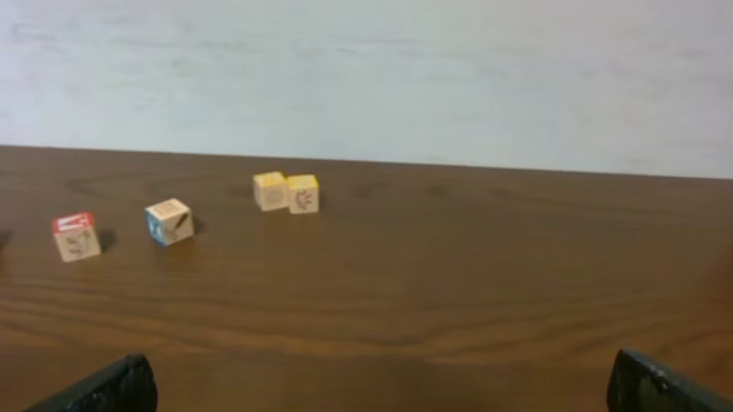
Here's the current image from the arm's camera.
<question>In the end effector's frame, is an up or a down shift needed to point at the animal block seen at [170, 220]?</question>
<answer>down</answer>
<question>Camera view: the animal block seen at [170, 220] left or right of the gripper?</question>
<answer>left</answer>
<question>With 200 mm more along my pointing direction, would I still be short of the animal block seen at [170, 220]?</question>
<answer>yes</answer>
